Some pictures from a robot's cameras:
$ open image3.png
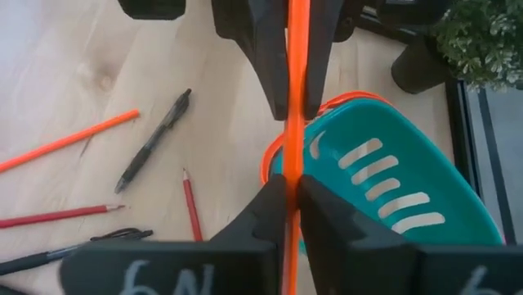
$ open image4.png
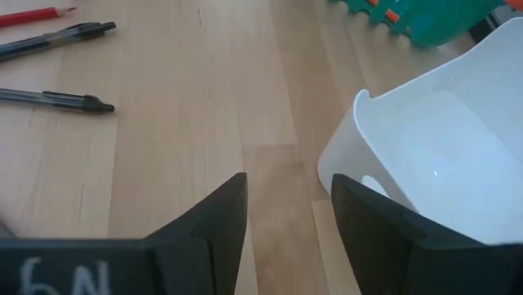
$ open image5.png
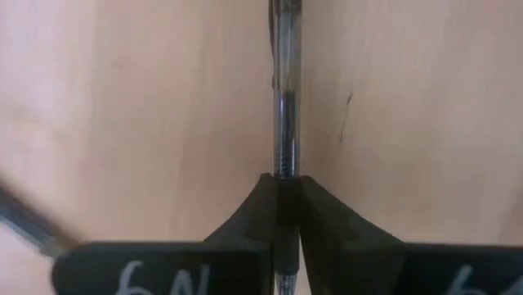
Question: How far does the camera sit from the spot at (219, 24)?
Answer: About 10.9 cm from the camera.

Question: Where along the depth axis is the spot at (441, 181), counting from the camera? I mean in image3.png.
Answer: Around 27.2 cm.

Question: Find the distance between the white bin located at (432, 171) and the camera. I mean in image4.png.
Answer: 22.4 cm.

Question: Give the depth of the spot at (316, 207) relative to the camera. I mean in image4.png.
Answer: 19.7 cm.

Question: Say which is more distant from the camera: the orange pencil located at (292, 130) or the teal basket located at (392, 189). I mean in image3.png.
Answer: The teal basket is deeper.

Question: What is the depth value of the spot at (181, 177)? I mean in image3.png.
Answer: It's roughly 29.2 cm from the lens.

